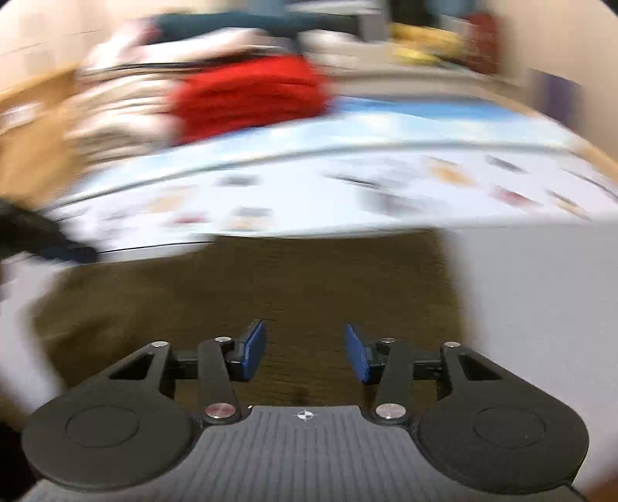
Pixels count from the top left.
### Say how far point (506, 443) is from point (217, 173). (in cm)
My estimate is 74.2 centimetres.

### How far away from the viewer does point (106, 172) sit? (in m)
About 0.980 metres from the camera.

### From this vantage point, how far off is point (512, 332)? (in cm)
23.5 centimetres from the camera.

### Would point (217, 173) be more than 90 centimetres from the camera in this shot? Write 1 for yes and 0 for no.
0

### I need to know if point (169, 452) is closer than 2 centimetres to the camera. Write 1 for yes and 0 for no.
0

